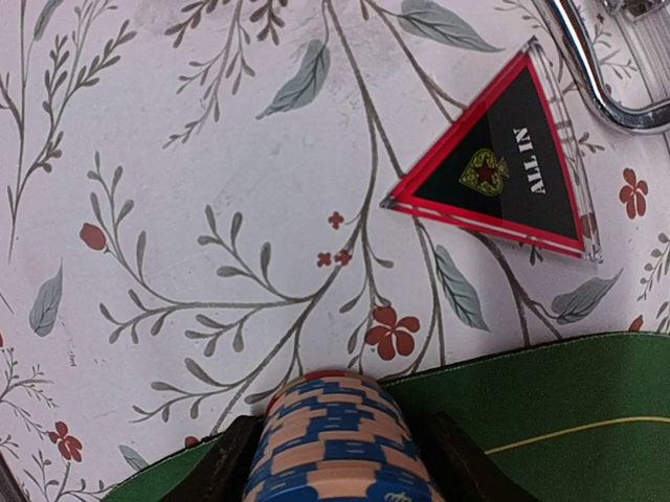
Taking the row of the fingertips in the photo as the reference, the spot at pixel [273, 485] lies below it.
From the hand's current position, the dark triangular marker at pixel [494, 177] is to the right.
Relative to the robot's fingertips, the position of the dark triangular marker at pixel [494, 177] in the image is higher.
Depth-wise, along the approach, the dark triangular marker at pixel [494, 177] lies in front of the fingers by 2.4 cm.
